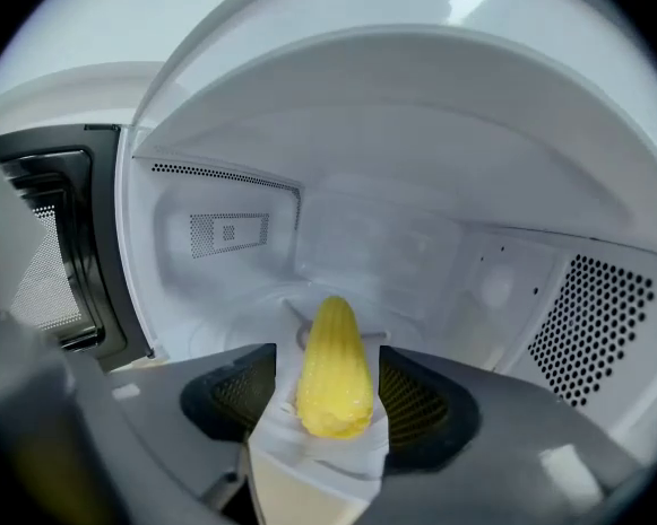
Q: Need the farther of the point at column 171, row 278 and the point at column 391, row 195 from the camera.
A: the point at column 391, row 195
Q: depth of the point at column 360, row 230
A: about 29.0 centimetres
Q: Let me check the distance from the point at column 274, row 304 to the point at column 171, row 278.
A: about 14.4 centimetres
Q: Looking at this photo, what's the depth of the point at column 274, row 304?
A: about 25.1 centimetres
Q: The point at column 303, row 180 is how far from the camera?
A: about 24.3 centimetres
